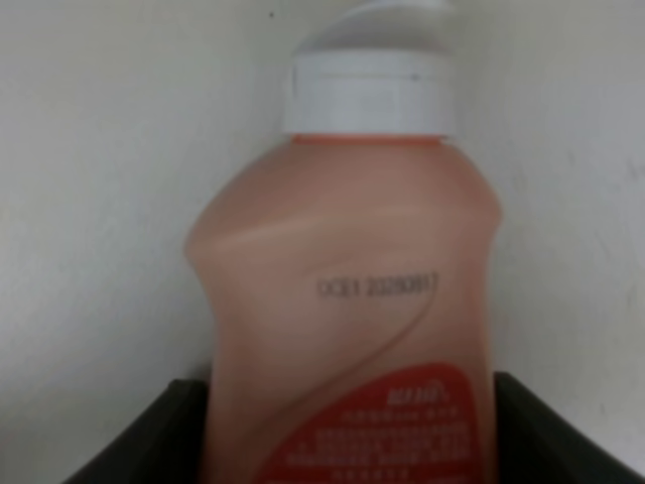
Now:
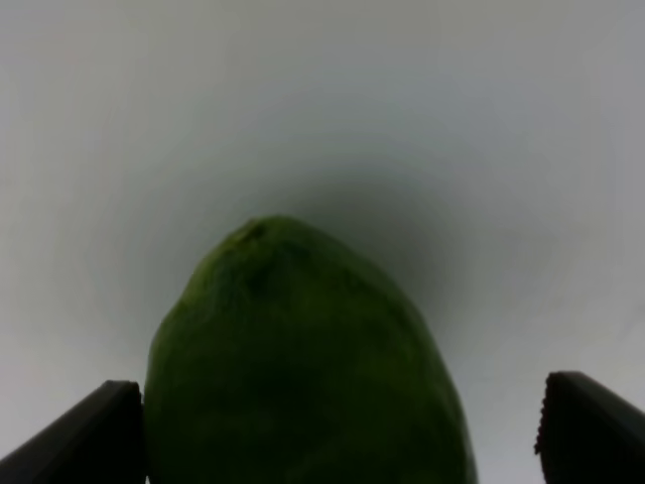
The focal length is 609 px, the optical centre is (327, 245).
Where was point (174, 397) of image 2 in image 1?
moved
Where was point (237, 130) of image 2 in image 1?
out of view
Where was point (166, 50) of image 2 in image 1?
out of view
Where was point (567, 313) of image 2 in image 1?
out of view
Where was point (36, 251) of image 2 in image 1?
out of view
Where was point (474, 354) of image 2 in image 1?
out of view
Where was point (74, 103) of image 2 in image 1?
out of view
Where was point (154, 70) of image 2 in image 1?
out of view
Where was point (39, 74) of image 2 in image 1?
out of view
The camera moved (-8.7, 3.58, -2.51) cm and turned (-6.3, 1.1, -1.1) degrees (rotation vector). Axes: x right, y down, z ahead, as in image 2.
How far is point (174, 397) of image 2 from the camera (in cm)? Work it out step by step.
Same point in image 1: it moved, so can't triangulate
Estimated depth ≈ 10.0 cm
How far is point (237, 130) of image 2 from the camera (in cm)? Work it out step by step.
Same point in image 1: out of view, so can't triangulate
Estimated depth ≈ 14.0 cm
